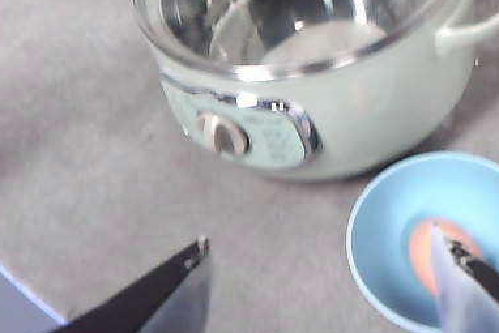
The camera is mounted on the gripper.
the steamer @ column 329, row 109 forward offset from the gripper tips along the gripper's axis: 9.1 inches
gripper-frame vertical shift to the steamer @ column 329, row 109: down 1.7 inches
